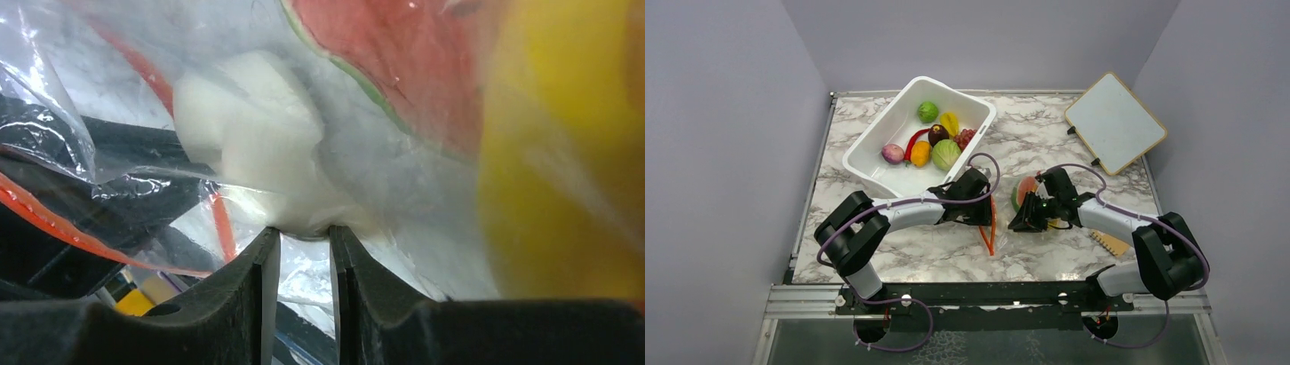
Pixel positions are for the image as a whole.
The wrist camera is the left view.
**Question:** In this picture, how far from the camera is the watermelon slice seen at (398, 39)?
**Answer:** 11.8 centimetres

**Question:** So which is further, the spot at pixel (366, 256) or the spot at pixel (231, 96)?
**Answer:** The spot at pixel (231, 96)

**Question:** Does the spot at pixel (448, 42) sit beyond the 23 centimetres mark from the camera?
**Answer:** No

